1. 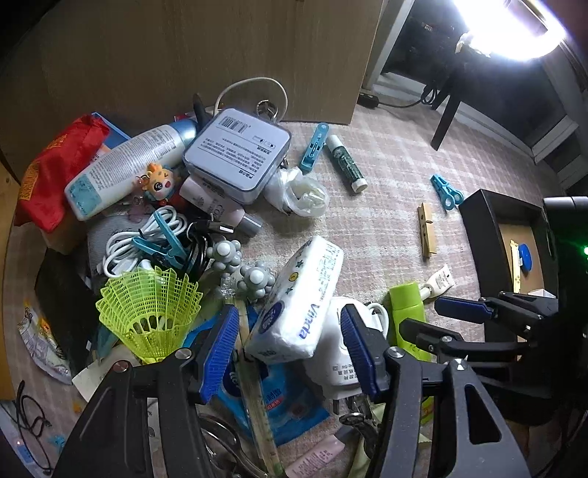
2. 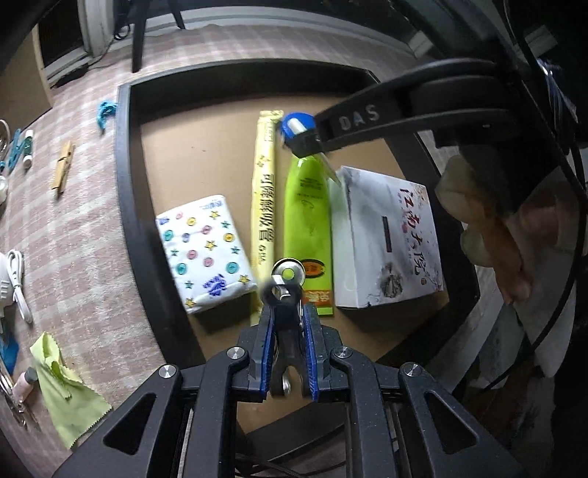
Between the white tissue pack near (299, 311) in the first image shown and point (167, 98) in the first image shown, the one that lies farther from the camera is point (167, 98) in the first image shown.
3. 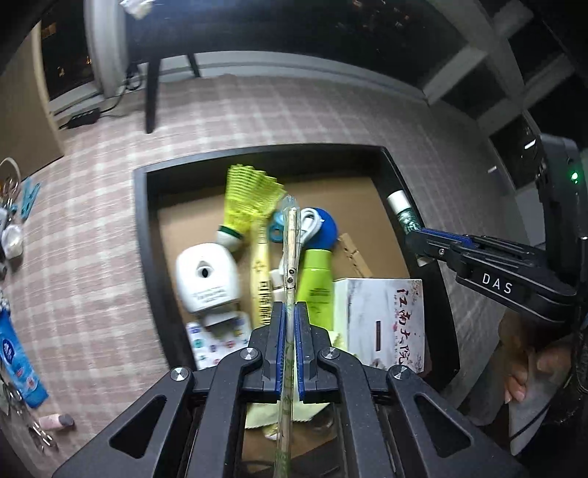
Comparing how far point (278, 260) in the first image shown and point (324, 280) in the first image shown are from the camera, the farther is point (278, 260) in the first image shown.
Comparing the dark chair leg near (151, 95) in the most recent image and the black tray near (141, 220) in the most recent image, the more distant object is the dark chair leg.
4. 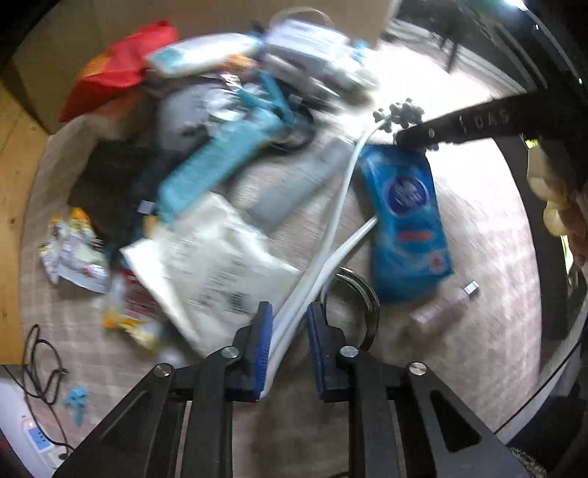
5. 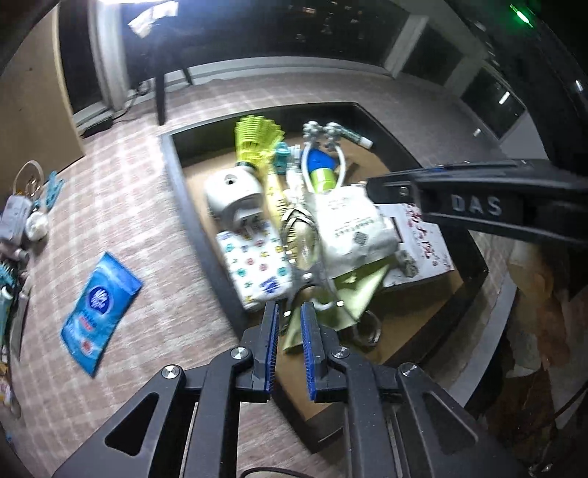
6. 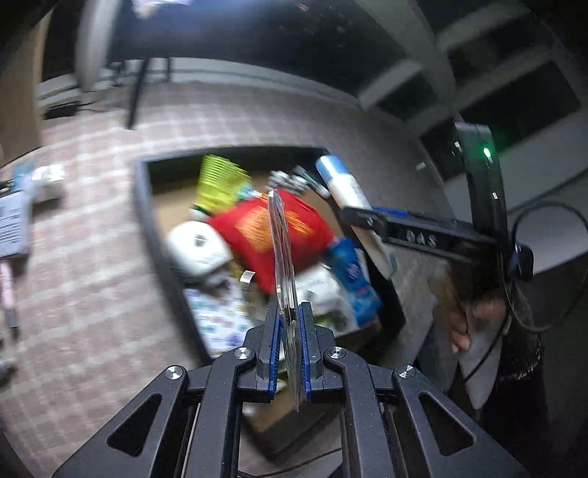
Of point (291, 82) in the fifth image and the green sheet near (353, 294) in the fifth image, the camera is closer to the green sheet near (353, 294) in the fifth image.
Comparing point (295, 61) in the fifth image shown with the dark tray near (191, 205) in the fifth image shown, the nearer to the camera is the dark tray near (191, 205) in the fifth image shown.
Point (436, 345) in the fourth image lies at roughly 13.6 cm from the camera.
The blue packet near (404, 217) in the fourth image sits 13.3 cm from the camera.
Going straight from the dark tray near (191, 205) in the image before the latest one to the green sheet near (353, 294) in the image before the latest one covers 17.5 cm.
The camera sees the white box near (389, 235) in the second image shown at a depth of 19.1 cm.
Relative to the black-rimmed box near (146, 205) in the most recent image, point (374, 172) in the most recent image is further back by 41.4 cm.
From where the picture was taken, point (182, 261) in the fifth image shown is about 22.3 cm away.
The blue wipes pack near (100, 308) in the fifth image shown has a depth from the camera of 17.3 cm.
